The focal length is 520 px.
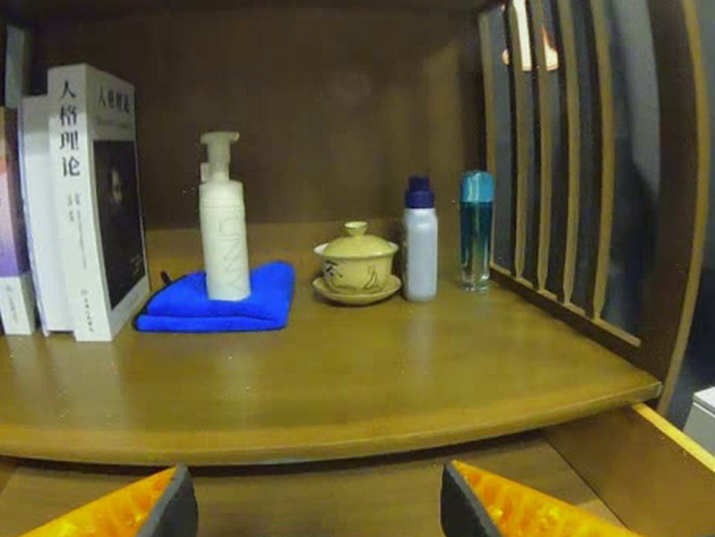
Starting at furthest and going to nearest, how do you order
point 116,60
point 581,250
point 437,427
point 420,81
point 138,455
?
point 420,81 → point 116,60 → point 581,250 → point 437,427 → point 138,455

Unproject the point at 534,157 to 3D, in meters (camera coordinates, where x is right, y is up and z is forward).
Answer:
(0.184, 0.129, 0.500)

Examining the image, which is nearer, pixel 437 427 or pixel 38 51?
pixel 437 427

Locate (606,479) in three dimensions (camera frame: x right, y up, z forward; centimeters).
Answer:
(19.8, -18.7, 33.8)

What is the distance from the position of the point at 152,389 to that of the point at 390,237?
0.369 meters

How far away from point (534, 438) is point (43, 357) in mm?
441

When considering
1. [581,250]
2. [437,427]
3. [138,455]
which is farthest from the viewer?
[581,250]

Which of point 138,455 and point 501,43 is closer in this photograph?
point 138,455

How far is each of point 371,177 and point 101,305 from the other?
1.124 ft

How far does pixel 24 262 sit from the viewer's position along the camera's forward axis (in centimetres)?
39.7

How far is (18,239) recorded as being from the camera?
387mm

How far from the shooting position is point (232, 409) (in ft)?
1.010

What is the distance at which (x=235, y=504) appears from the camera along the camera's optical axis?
1.173ft

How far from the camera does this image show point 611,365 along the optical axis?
1.138 ft

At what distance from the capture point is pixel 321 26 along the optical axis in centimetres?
53.4

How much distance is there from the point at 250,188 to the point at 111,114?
192mm

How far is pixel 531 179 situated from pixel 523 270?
112mm

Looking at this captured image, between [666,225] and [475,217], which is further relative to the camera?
[475,217]

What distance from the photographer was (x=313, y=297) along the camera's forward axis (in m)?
0.534

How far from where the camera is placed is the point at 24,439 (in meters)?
0.248

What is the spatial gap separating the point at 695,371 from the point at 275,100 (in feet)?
3.516

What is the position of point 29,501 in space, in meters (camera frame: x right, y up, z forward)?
(-0.261, -0.223, 0.318)

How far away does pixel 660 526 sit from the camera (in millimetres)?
264
